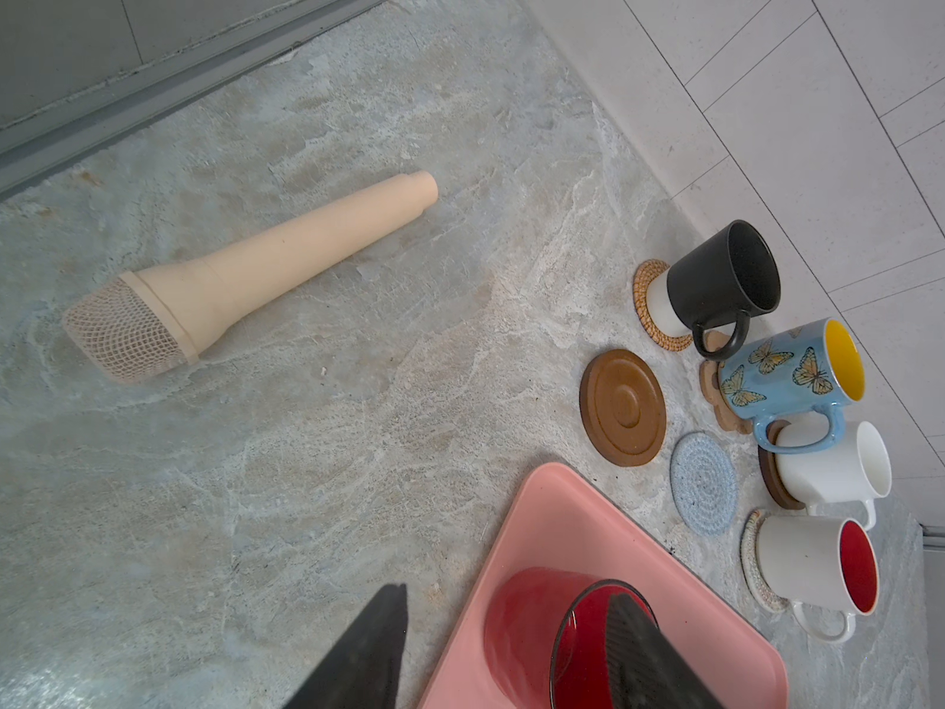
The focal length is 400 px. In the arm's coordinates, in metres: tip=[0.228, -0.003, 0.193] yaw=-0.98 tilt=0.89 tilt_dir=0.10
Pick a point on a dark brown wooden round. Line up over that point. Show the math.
Dark brown wooden round: pixel (622, 397)
Going straight down, the gripper lands at: (347, 544)
Error right in the picture ~ 0.246 m
Error up in the picture ~ 0.118 m
Picture right, in the arm's axes = (cos(yaw), sin(yaw)) = (cos(-0.98), sin(-0.98)) = (0.557, -0.830)
Picture up, in the arm's axes = (-sin(yaw), cos(yaw)) = (0.830, 0.557)
Move = error right * picture right + error up * picture up = 0.246 * (0.557, -0.830) + 0.118 * (0.830, 0.557) = (0.235, -0.138) m
New position = tip + move = (0.228, -0.003) + (0.235, -0.138) = (0.463, -0.141) m
Length of the move = sqrt(0.235**2 + (-0.138)**2) = 0.273 m
Already lined up (within 0.02 m)? 0.273 >= 0.02, so no
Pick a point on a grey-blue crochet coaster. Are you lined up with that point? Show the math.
Grey-blue crochet coaster: pixel (704, 483)
Going straight down, the gripper lands at: (347, 544)
Error right in the picture ~ 0.365 m
Error up in the picture ~ 0.041 m
Picture right, in the arm's axes = (cos(yaw), sin(yaw)) = (cos(-0.98), sin(-0.98)) = (0.557, -0.830)
Picture up, in the arm's axes = (-sin(yaw), cos(yaw)) = (0.830, 0.557)
Move = error right * picture right + error up * picture up = 0.365 * (0.557, -0.830) + 0.041 * (0.830, 0.557) = (0.237, -0.280) m
New position = tip + move = (0.228, -0.003) + (0.237, -0.280) = (0.465, -0.283) m
Length of the move = sqrt(0.237**2 + (-0.280)**2) = 0.367 m
Lined up (within 0.02 m)? 0.367 >= 0.02, so no
